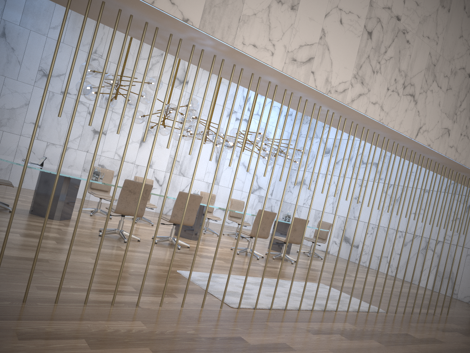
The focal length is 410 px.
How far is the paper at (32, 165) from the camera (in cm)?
648.0
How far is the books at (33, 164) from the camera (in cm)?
656.6
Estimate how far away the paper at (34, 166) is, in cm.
648.0
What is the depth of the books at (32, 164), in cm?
664.8
